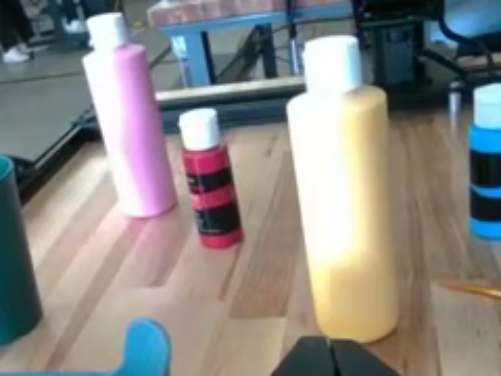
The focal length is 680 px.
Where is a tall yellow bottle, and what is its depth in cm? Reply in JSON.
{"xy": [339, 111], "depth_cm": 32.2}
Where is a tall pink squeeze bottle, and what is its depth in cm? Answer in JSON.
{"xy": [117, 59], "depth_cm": 51.7}
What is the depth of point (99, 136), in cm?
79.7
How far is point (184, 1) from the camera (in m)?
1.759
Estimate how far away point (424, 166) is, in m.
0.586
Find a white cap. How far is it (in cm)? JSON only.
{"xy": [330, 51], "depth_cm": 31.9}
